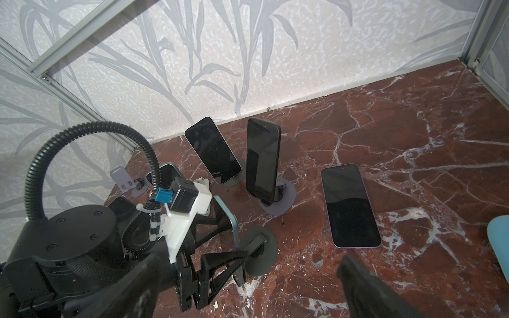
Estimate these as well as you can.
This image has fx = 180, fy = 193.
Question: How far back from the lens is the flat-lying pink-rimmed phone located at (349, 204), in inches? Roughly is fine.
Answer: About 13 inches

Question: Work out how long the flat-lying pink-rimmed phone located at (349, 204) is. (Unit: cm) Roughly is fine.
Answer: About 14 centimeters

